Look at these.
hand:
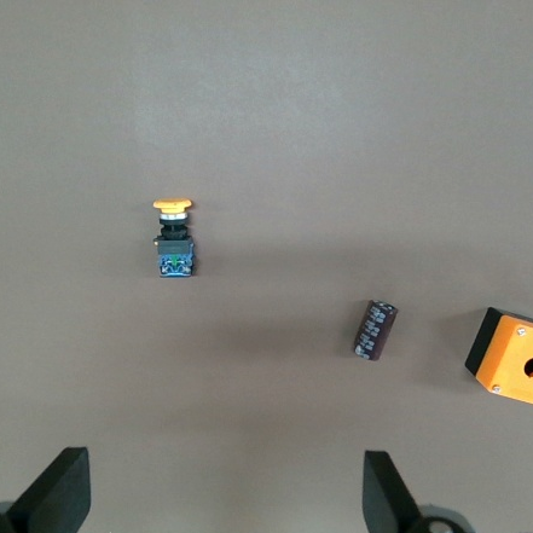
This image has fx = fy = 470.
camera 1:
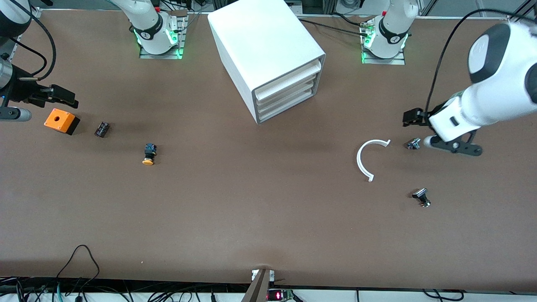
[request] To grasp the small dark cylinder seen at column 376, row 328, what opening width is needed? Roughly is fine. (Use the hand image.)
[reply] 3 cm
